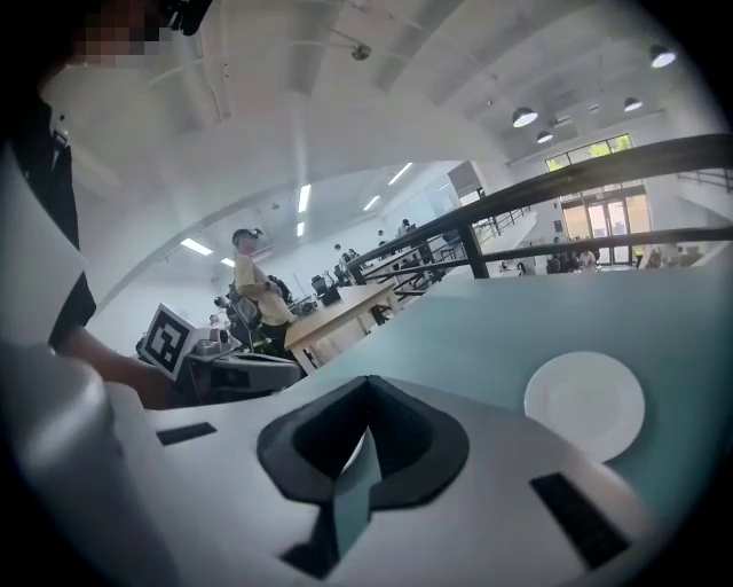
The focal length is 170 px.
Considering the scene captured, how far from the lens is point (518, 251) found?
20.64 inches

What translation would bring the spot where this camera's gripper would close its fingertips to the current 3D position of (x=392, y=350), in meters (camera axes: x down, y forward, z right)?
(0.096, 0.337, 0.071)

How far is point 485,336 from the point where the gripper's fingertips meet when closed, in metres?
0.326

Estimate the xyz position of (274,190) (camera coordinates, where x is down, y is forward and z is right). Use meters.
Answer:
(-1.201, 1.708, -1.092)

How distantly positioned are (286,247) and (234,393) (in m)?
6.916

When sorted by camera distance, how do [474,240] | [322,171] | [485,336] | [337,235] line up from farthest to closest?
[337,235] → [322,171] → [474,240] → [485,336]

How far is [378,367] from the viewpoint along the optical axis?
403 mm

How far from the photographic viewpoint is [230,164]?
1.398 m

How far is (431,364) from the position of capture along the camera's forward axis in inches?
13.00

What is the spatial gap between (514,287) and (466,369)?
11.96 inches

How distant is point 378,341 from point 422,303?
0.218 meters

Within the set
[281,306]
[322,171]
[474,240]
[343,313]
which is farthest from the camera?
[322,171]

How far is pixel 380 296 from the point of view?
1148 mm

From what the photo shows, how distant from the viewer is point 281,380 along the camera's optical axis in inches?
7.04

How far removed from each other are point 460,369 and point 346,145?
2.859 m

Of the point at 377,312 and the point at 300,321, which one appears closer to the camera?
the point at 300,321

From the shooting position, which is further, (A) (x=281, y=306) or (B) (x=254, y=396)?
(A) (x=281, y=306)

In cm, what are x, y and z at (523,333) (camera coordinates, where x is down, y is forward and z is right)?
(7.4, 25.9, 29.6)

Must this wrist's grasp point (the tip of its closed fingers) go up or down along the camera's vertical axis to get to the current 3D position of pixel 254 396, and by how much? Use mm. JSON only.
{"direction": "down", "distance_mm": 63}

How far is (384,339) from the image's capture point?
0.516m

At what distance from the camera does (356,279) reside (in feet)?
6.828

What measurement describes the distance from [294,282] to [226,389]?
6.760 m

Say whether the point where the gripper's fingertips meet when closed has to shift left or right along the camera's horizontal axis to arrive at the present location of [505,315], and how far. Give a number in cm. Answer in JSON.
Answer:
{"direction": "right", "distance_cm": 31.6}

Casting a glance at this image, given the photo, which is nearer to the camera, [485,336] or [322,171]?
[485,336]

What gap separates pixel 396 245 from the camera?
1115mm

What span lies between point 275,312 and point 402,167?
549.6 cm

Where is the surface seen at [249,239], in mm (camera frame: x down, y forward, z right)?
(-498, 1360, -1079)
